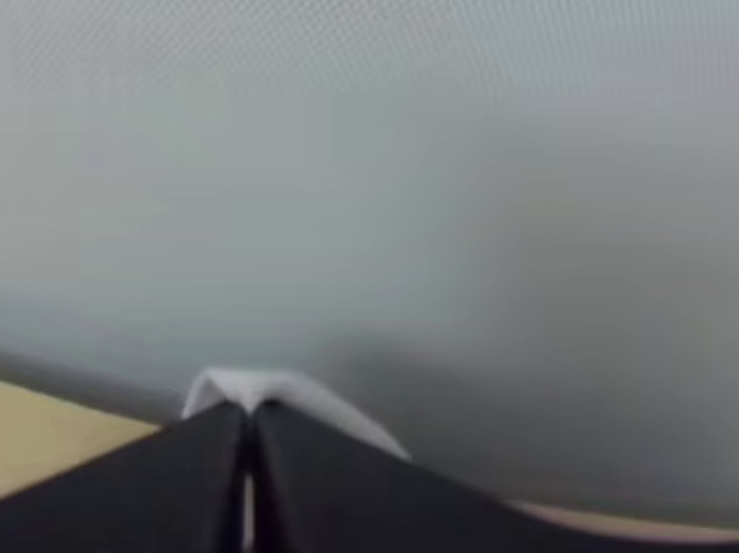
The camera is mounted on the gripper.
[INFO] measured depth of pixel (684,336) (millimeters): 178
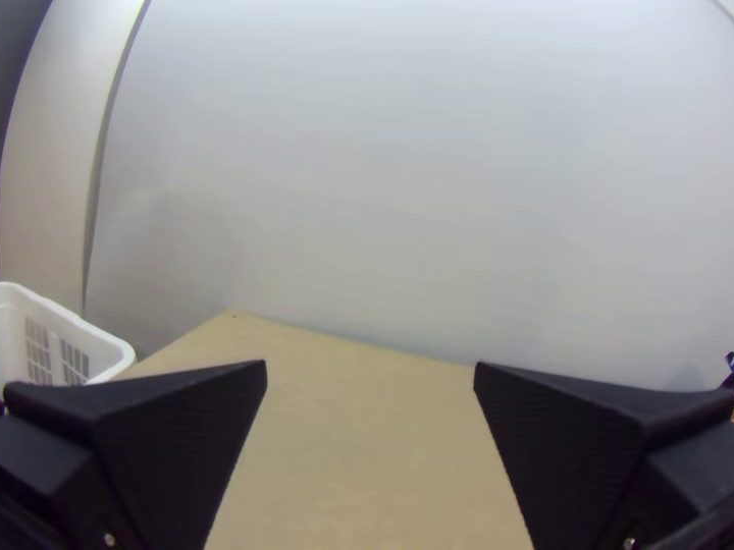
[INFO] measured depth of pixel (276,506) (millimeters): 191
